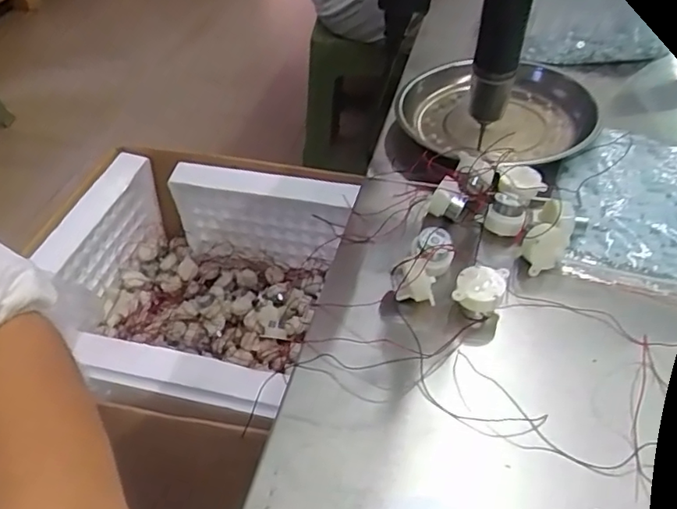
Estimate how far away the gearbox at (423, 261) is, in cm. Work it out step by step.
Opposite edges: (434, 226), (405, 300)
Actual size ≈ 5.7 cm
Apparent size = √((434 − 405)² + (300 − 226)²) = 79 px
Focal length ≈ 580 px
Distance from the camera = focal length × actual size / apparent size = 580 × 5.7 / 79 = 41.8 cm
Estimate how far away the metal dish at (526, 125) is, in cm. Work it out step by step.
Opposite edges: (395, 108), (599, 117)
Actual size ≈ 19.9 cm
Apparent size = √((599 − 395)² + (117 − 108)²) = 204 px
Distance from the camera = focal length × actual size / apparent size = 580 × 19.9 / 204 = 56.6 cm
